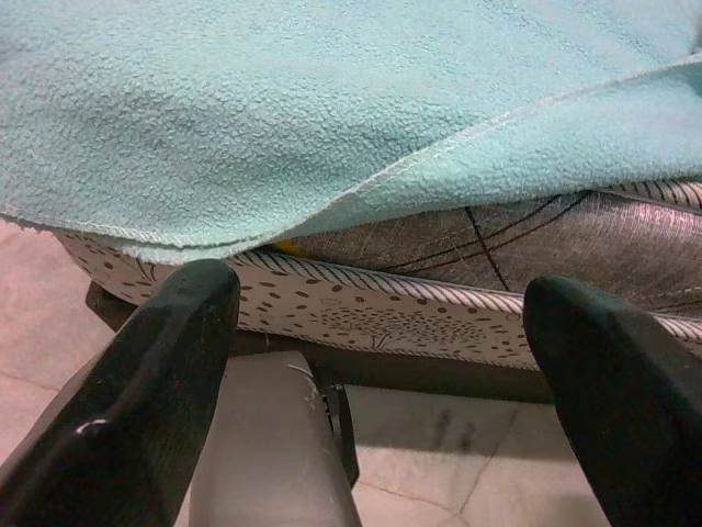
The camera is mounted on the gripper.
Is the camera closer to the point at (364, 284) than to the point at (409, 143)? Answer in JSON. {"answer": false}
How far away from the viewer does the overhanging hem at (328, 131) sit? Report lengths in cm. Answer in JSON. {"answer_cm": 14.4}
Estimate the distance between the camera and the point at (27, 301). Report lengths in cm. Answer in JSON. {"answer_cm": 51.6}
